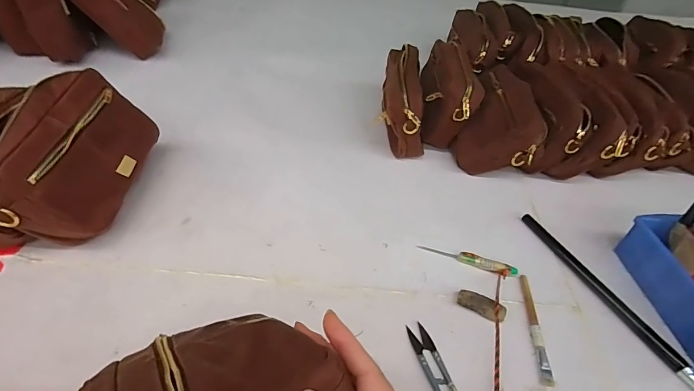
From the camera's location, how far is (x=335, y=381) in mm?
214

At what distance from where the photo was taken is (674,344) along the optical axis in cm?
41.0

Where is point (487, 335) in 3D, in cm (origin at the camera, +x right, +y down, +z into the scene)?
(14.7, 14.7, 40.3)

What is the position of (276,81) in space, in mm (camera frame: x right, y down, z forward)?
(-132, -215, 726)

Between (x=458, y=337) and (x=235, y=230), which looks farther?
(x=235, y=230)

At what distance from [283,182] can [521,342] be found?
358mm

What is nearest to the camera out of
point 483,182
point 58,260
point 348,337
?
point 348,337

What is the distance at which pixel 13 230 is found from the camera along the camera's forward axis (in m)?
0.401

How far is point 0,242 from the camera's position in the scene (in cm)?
41.3

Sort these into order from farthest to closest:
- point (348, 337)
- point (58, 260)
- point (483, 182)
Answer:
point (483, 182), point (58, 260), point (348, 337)

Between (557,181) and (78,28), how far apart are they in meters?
0.881

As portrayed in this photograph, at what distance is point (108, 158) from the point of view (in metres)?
0.449

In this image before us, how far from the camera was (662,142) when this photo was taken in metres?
0.611

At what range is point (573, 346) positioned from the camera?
0.410m

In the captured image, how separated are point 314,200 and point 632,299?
41.1 centimetres

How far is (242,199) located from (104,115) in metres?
0.190

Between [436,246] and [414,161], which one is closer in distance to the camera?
[436,246]

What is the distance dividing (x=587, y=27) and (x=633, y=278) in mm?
632

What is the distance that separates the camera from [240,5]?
3.448 ft

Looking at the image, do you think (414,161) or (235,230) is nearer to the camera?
(235,230)

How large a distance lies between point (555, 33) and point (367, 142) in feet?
1.443

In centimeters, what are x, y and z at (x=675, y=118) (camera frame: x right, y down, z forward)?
(51.8, -12.2, 61.8)

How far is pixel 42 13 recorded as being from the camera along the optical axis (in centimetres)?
64.5
